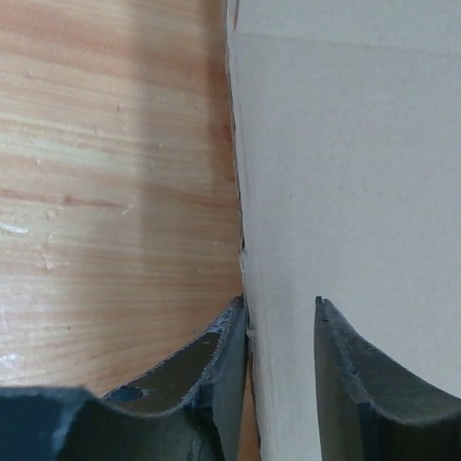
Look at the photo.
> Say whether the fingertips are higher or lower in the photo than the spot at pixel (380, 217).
lower
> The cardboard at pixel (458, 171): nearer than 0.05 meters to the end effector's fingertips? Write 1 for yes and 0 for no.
0
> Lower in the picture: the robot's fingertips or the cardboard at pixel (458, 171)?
the robot's fingertips
